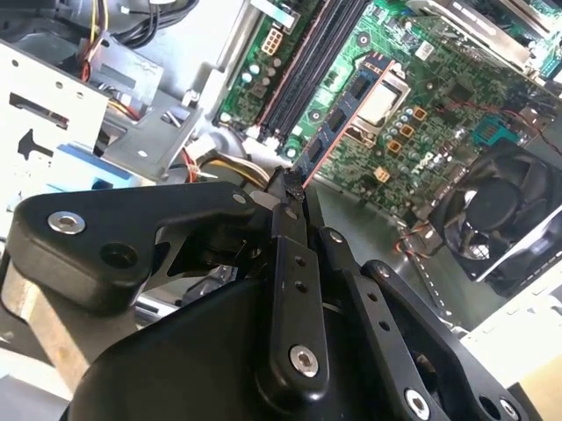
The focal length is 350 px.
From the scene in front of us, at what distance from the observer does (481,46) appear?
0.23 m

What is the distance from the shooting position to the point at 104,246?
0.07m

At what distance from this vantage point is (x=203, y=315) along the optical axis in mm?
71

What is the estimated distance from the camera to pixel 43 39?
244 millimetres

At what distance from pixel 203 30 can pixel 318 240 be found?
0.866 ft

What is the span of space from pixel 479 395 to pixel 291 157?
0.29m

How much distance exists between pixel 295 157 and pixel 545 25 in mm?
237

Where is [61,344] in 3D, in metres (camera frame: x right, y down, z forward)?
(-0.040, 0.024, 0.062)

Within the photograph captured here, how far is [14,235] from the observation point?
6.5 centimetres

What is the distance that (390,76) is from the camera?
0.31m

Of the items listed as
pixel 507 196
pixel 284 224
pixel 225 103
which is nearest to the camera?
pixel 284 224

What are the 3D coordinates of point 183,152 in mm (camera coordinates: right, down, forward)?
(-88, -53, 319)

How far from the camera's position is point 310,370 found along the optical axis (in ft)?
0.20

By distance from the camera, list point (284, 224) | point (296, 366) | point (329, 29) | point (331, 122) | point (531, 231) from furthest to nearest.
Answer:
1. point (329, 29)
2. point (531, 231)
3. point (331, 122)
4. point (284, 224)
5. point (296, 366)

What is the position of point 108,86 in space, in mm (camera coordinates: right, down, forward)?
(-136, -98, 273)

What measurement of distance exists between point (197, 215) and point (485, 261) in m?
0.23

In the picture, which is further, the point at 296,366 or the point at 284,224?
the point at 284,224

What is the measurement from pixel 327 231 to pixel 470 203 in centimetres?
21.6

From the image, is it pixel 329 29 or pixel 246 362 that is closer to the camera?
pixel 246 362

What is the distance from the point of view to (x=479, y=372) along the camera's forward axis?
8.4cm

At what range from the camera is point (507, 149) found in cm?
27.8

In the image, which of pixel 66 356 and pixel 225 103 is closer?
pixel 66 356

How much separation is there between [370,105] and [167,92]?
0.19 metres
